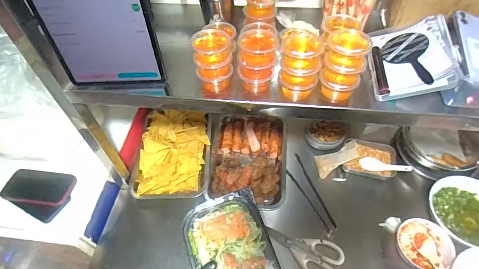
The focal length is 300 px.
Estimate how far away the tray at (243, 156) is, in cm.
83.6
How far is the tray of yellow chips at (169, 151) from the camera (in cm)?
84.3
